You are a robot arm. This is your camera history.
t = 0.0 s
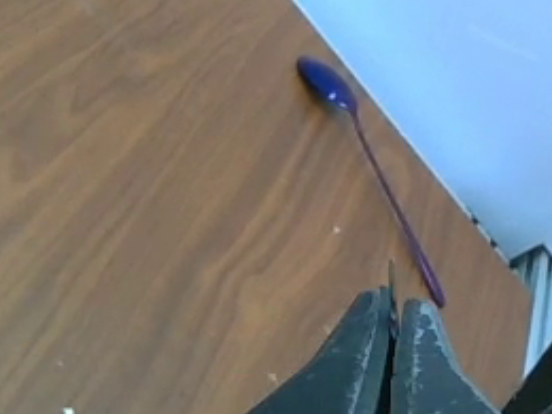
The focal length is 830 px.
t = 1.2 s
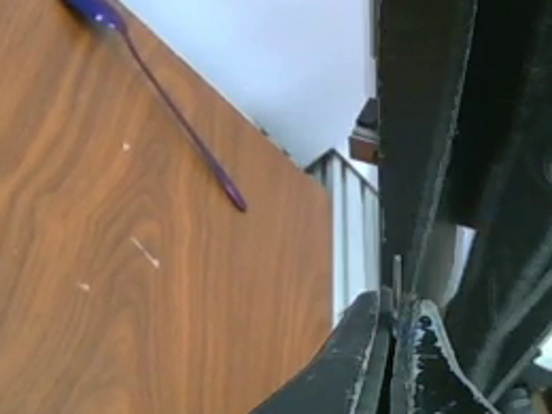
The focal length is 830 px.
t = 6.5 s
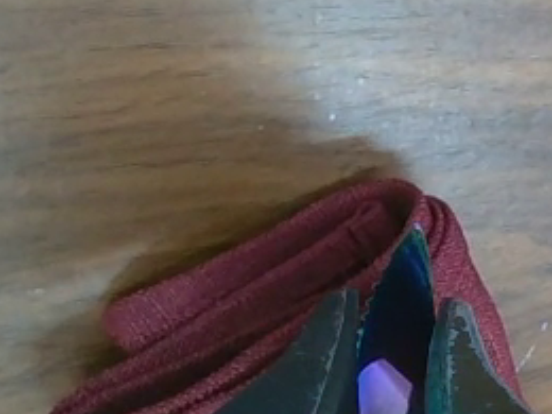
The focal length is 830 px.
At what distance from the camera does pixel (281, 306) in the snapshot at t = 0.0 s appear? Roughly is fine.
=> 49 centimetres
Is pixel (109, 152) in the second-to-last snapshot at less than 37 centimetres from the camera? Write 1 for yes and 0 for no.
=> 0
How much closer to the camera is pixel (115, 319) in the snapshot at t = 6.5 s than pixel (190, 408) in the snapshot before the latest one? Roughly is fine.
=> 31 centimetres
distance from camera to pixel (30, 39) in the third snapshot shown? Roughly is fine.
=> 15 centimetres
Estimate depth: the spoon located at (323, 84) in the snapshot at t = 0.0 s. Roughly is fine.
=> 61 centimetres
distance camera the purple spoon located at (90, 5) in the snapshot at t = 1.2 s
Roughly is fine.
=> 62 centimetres
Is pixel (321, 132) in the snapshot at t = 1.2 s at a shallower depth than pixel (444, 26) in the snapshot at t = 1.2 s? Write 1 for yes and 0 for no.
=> 0
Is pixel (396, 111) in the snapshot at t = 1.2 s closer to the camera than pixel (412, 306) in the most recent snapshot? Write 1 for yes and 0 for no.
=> 0
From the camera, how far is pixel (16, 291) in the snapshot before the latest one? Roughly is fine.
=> 44 centimetres
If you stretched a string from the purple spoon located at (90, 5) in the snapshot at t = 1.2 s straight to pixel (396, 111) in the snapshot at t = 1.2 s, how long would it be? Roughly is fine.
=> 50 centimetres
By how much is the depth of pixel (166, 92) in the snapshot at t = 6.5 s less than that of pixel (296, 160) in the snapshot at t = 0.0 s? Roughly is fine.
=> 40 centimetres
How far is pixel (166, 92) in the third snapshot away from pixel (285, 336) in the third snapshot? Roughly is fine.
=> 5 centimetres
